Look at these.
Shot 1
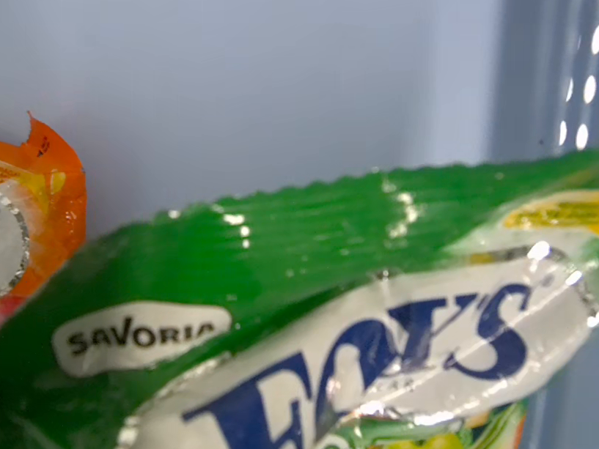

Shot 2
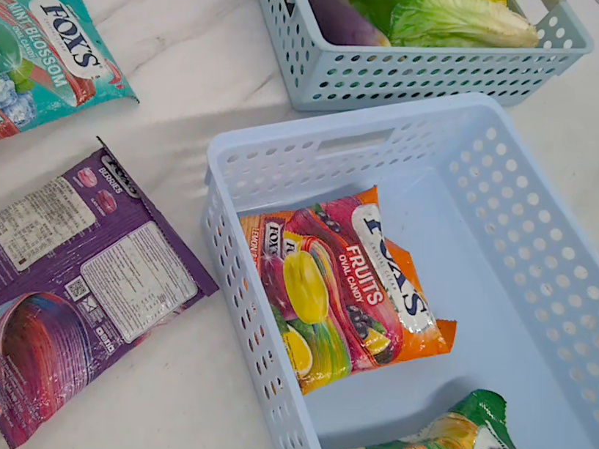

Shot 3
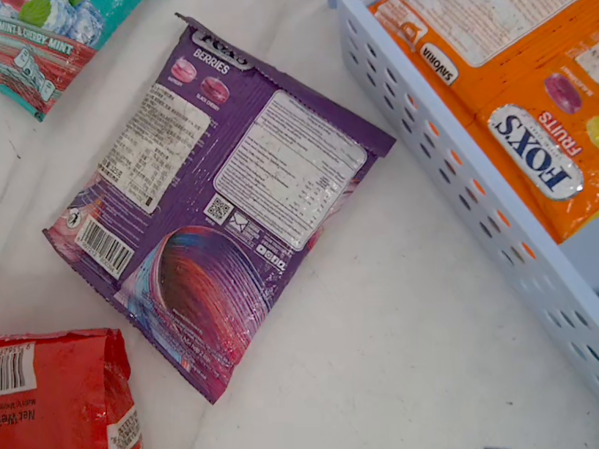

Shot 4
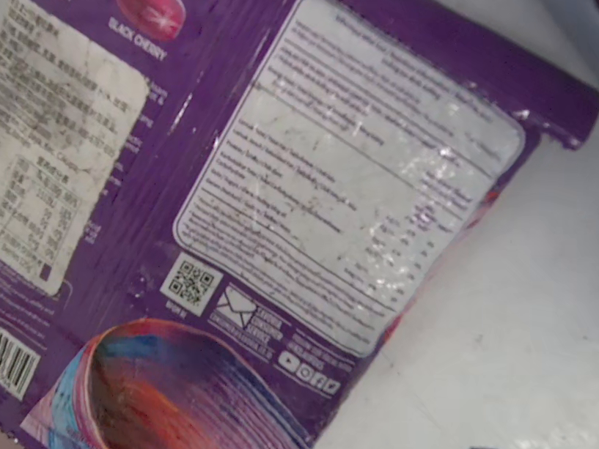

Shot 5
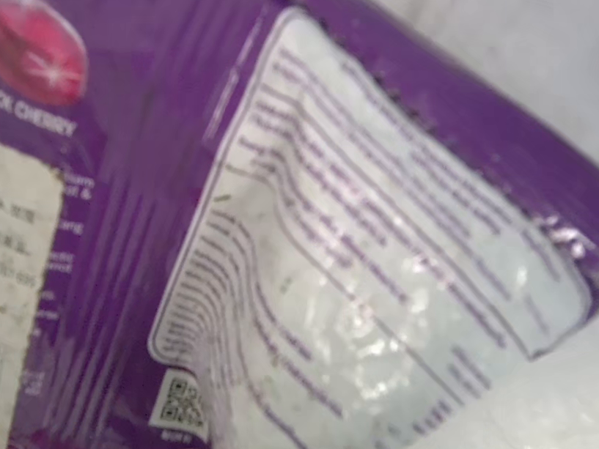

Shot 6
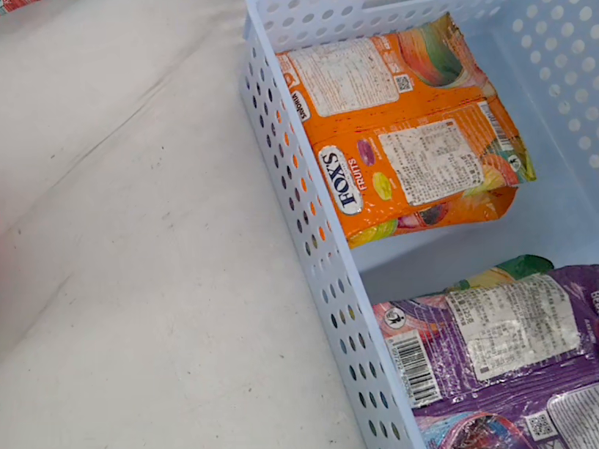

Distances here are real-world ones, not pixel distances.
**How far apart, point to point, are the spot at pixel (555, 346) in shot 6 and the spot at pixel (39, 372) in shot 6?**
28.5 centimeters

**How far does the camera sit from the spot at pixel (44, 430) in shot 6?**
25.5 centimeters

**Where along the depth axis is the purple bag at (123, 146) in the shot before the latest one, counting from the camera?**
6.6 centimeters

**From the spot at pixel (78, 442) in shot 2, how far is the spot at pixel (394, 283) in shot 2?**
22.7 centimeters

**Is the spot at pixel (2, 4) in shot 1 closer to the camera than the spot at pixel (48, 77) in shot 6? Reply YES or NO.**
YES

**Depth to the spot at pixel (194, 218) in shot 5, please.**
7.0 centimeters

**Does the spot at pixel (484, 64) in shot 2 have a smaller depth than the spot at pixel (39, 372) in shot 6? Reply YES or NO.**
NO

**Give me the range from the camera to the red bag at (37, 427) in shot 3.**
21.1 centimeters

